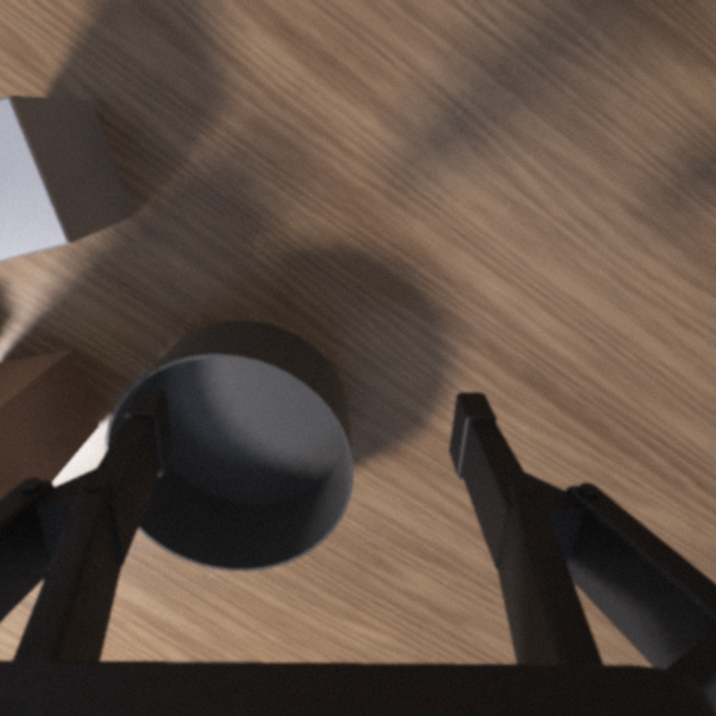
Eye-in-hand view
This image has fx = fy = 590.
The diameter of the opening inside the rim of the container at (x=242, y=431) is 4.0 in.
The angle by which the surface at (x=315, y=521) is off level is 87 deg.
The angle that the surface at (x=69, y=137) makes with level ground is 90 deg.
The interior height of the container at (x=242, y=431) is 1.8 in.
